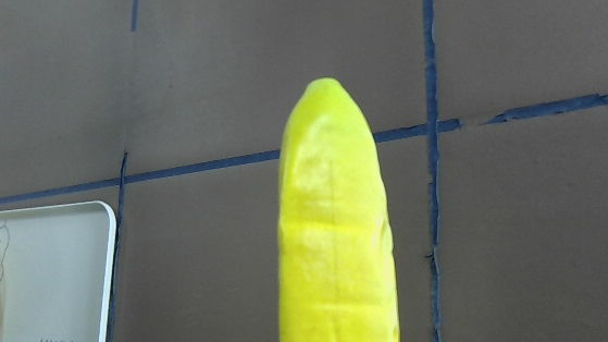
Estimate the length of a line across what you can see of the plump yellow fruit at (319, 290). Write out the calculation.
Real size ≈ 2.9 cm
Edge pixels: (279, 292), (395, 287)
Size in the image = √((395 − 279)² + (292 − 287)²) = 116 px
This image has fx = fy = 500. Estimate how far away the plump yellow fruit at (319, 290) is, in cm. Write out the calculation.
Distance from the camera = focal length × real size / size in the image = 500 × 2.9 / 116 = 12.5 cm
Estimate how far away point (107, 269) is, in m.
0.63
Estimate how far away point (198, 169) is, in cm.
57.8
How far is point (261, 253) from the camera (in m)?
0.52
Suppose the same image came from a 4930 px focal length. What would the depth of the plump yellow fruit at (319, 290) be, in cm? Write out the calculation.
Distance from the camera = focal length × real size / size in the image = 4930 × 2.9 / 116 = 123.2 cm
